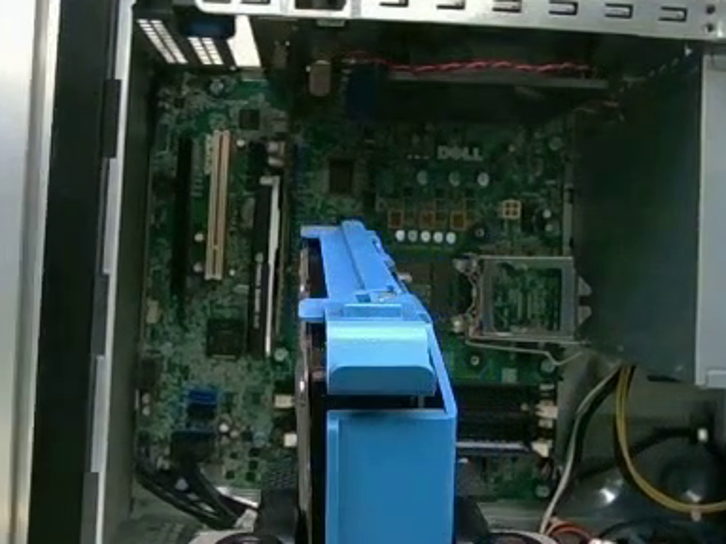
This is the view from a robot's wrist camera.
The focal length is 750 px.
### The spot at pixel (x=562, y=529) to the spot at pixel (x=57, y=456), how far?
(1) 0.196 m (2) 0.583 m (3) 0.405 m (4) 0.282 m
4

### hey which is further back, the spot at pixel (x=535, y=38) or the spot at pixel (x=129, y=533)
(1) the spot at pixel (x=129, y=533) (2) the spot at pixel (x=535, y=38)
1

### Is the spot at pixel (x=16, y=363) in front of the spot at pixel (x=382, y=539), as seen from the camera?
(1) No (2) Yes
1

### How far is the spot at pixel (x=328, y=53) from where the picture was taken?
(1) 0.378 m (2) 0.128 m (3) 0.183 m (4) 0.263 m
1

